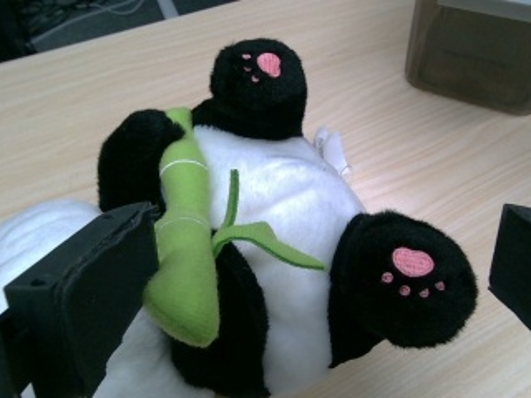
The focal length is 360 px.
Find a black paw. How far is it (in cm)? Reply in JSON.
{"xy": [402, 277], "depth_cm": 11.7}
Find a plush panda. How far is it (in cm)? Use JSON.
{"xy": [307, 319], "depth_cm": 13.5}
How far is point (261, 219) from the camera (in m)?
0.146
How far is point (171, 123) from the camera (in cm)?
17.2
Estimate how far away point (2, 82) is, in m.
0.376
